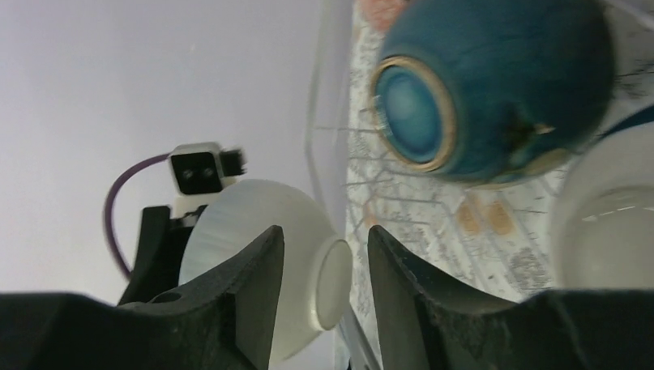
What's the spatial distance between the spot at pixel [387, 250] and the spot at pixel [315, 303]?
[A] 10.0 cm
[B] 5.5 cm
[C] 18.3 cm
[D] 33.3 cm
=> [A] 10.0 cm
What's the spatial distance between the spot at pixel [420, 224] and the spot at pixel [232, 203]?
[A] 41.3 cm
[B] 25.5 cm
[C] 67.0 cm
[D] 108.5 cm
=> [B] 25.5 cm
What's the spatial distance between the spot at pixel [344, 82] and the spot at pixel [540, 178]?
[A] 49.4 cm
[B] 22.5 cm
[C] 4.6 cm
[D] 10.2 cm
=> [A] 49.4 cm
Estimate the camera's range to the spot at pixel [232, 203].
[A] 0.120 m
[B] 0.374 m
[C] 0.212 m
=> [C] 0.212 m
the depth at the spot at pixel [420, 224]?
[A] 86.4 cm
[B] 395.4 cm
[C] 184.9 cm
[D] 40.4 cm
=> [D] 40.4 cm
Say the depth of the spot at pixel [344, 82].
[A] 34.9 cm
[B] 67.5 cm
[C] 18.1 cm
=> [B] 67.5 cm
